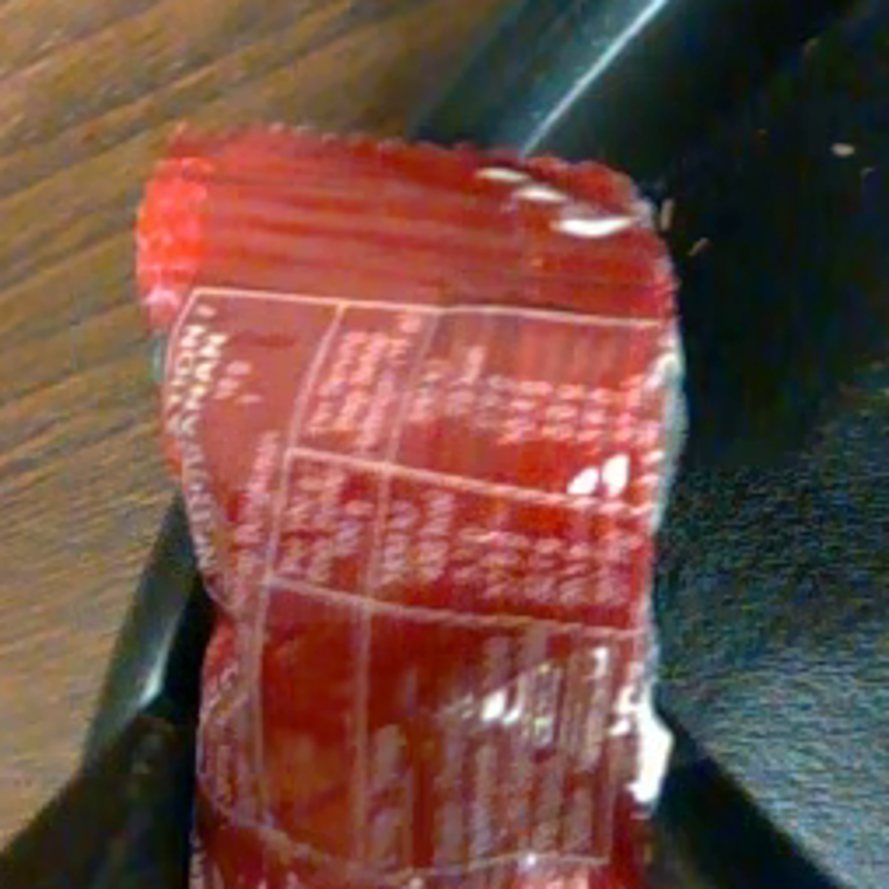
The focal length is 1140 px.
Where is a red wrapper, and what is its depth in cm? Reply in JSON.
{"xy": [400, 292], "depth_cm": 7.3}
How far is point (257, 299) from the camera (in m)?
0.073
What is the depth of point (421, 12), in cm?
10.1
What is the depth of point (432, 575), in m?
0.072
